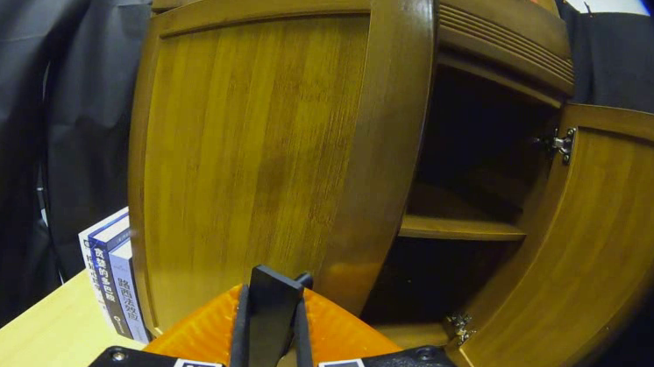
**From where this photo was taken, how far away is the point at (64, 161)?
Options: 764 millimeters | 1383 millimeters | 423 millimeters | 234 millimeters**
423 millimeters

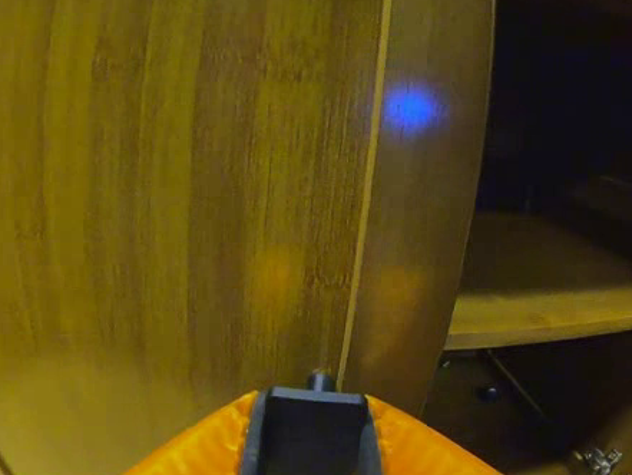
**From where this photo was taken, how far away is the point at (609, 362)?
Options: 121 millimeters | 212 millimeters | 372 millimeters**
372 millimeters

